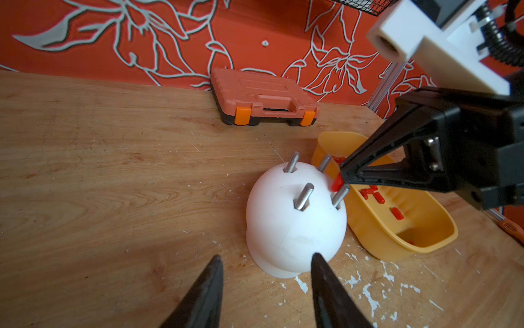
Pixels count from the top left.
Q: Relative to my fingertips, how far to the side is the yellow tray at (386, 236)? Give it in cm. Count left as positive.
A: -16.3
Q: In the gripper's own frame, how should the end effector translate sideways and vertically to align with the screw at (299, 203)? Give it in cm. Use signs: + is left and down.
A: [-3.1, 2.1]
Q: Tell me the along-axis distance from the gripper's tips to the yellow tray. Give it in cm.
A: 11.3
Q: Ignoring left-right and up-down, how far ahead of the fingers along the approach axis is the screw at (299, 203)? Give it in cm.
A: 7.0
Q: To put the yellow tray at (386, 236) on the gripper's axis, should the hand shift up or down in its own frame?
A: down
